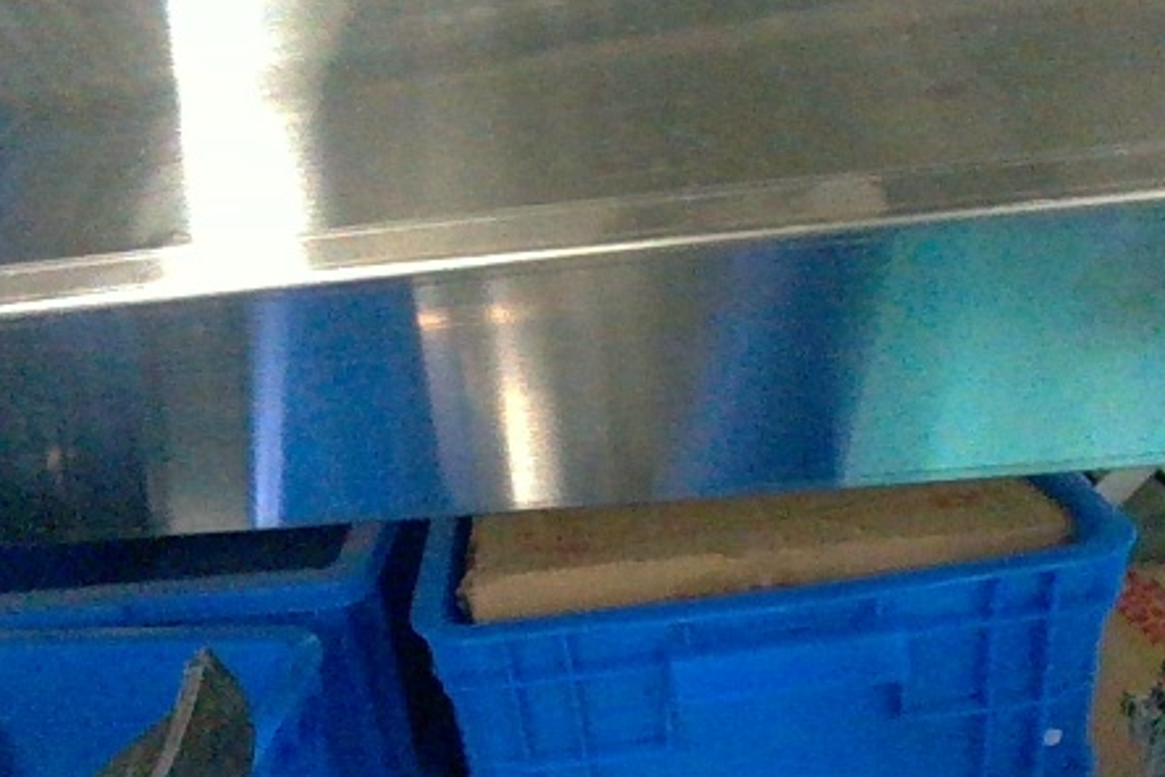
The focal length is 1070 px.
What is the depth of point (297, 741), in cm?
43.4
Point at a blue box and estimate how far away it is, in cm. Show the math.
Pixel: (722, 731)
Opposite edges: (456, 708), (1095, 660)
Apparent size = √((1095 - 456)² + (708 - 660)²) = 641 px
Real size ≈ 28.7 cm
Distance = focal length × real size / apparent size = 1070 × 28.7 / 641 = 47.9 cm
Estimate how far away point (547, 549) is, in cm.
50.1
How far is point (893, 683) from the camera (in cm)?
47.3
